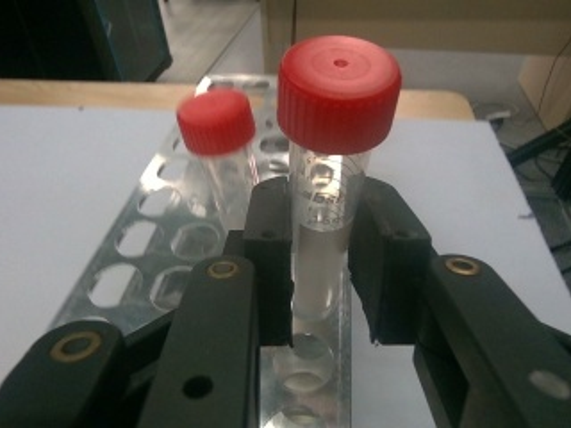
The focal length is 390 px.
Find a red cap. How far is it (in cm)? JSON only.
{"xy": [338, 90], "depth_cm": 6.1}
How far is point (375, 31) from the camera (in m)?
1.352
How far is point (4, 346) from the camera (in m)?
0.204
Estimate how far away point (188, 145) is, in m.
0.110
